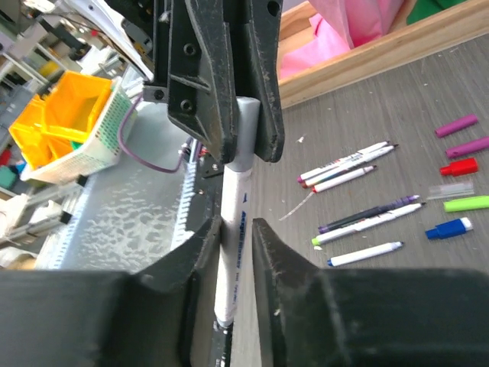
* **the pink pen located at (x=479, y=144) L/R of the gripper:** Right
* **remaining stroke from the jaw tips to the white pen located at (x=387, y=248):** 7.6cm
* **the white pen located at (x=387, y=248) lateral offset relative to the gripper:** 16.3cm to the right
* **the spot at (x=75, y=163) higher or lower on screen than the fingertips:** Higher
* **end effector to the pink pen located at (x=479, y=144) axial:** 16.3cm
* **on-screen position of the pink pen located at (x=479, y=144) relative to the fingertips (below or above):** Above
